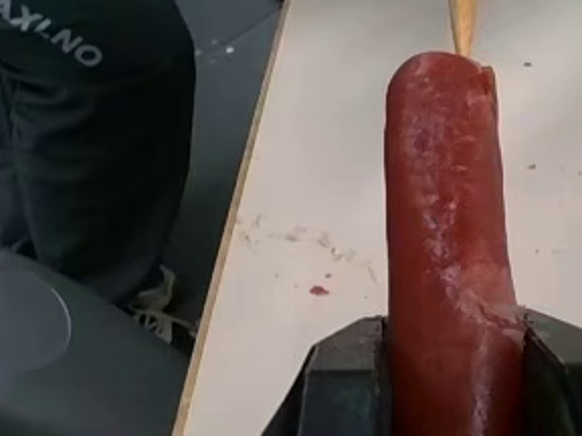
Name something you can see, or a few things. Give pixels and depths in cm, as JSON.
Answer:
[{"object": "sausage", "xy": [453, 396], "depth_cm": 7.9}]

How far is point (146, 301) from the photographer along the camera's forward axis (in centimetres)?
89.7

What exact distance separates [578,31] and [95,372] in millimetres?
282

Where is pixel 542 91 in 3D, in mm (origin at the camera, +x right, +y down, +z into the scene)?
(96, -49, 298)

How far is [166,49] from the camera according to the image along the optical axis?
26.69 inches

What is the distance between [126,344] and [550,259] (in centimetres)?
26.5

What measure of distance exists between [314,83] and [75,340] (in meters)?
0.184

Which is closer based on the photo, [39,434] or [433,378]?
[433,378]

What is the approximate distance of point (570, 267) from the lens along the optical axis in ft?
0.797

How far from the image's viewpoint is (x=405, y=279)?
90 millimetres

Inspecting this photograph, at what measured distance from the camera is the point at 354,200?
10.72 inches

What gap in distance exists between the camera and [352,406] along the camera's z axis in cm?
7.2

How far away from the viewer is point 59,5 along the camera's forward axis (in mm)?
600

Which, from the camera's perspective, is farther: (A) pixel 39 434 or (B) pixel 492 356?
(A) pixel 39 434

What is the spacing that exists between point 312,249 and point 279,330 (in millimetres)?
32

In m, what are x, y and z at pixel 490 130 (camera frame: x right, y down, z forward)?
(0.025, -0.011, 0.099)

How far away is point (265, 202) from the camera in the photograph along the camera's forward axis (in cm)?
27.7

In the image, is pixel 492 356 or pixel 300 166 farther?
pixel 300 166
